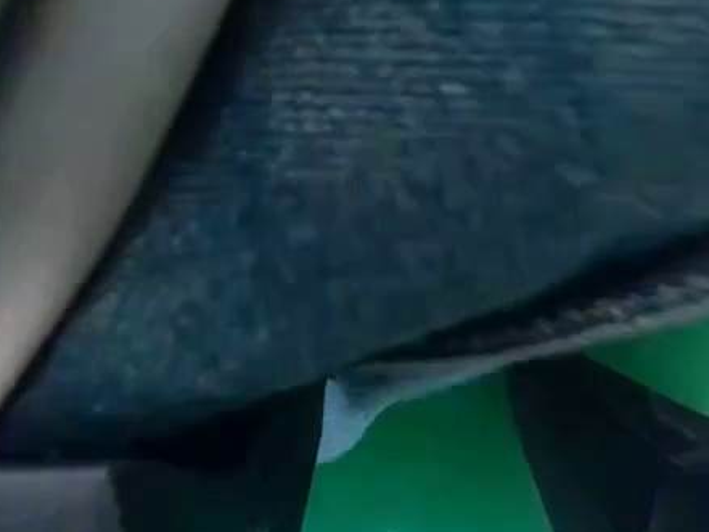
<question>At what distance from the camera does the spot at pixel (x=434, y=515) appear in millimeters? Just the number.</question>
<answer>107</answer>
<question>Estimate the distance from the camera to the spot at pixel (x=375, y=495). Report lengths in millimeters. Just the number.</question>
<answer>113</answer>
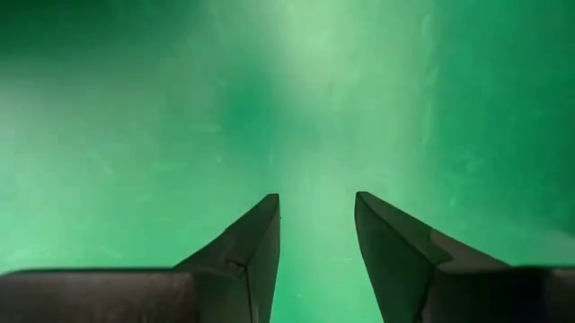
<question>At what distance from the camera does the spot at pixel (x=440, y=153) appear in millimeters? Just the number.</question>
<answer>167</answer>
<question>Estimate the distance from the camera to the spot at pixel (x=310, y=74). Report lengths in millimeters. Just the number.</question>
<answer>147</answer>
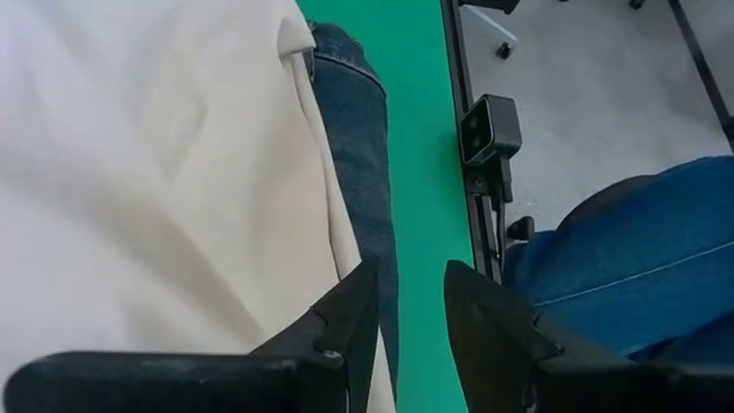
<question>At what distance from the camera does the spot at pixel (x=472, y=202) appear in millimeters? Just the number.</question>
<answer>330</answer>
<question>Estimate the distance from the camera to the spot at pixel (x=473, y=116). Report lengths in millimeters. Just the number.</question>
<answer>320</answer>
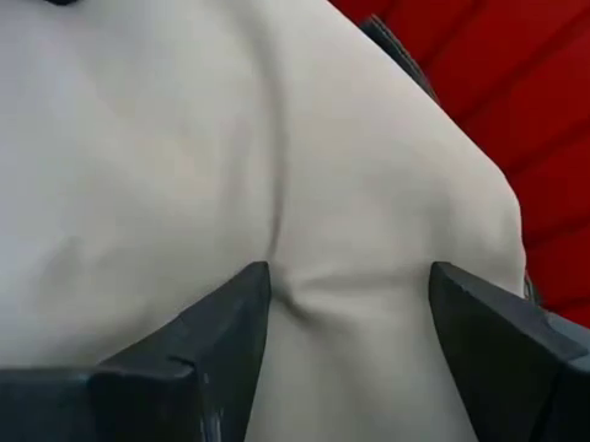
<question>At what distance from the camera does the spot at pixel (x=146, y=273) appear in millimeters? Just the number.</question>
<answer>101</answer>
<question>Estimate the distance from the camera to the spot at pixel (x=226, y=53). Report lengths in millimeters. Just the number.</question>
<answer>120</answer>
